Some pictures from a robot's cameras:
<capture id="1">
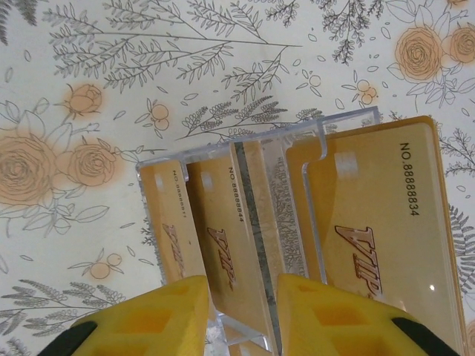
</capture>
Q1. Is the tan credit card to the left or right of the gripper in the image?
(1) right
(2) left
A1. 1

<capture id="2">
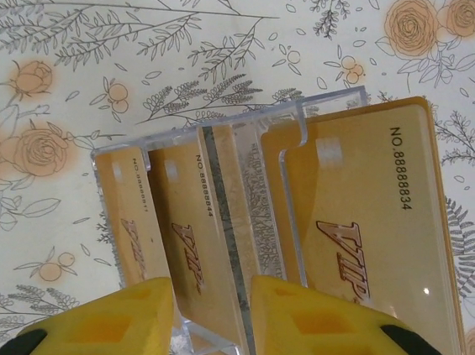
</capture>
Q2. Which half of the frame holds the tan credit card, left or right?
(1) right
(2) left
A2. 1

